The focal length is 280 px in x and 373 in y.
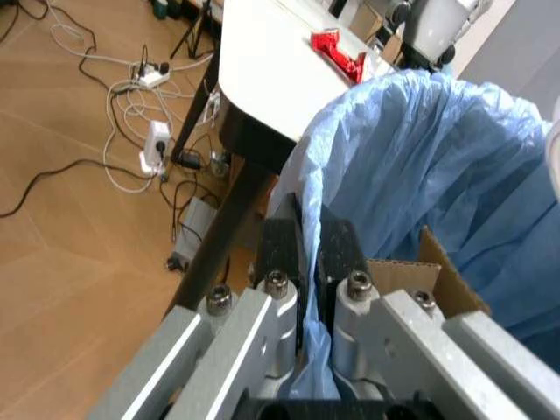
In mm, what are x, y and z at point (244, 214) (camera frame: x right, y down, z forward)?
(-48, 4, 409)

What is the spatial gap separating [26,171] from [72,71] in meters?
0.500

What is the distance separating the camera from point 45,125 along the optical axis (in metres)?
1.027

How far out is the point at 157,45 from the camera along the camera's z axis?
1715mm

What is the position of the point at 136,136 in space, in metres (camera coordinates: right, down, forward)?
(-0.619, -0.247, 1.237)

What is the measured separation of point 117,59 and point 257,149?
149.6 cm

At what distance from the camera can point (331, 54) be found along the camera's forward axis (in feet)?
1.736

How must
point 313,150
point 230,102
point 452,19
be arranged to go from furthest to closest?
point 452,19, point 230,102, point 313,150

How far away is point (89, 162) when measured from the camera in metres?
1.044

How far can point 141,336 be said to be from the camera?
0.834 meters

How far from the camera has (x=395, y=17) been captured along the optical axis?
3.733ft

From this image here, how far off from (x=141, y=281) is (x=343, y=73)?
781 millimetres

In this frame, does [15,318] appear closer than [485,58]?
Yes

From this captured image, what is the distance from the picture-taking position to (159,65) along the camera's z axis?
160.7 cm

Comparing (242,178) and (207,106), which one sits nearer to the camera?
(242,178)

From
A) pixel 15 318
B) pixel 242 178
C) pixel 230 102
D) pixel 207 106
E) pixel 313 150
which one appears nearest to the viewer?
pixel 313 150

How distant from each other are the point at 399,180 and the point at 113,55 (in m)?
1.652

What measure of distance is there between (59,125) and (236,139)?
111.0 centimetres

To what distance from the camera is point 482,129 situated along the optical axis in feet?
0.613

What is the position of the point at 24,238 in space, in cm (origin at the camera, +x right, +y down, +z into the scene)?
(-73.1, 6.0, 80.8)

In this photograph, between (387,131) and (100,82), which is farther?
(100,82)

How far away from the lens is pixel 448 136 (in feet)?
0.632

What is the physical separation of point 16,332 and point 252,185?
73.0cm
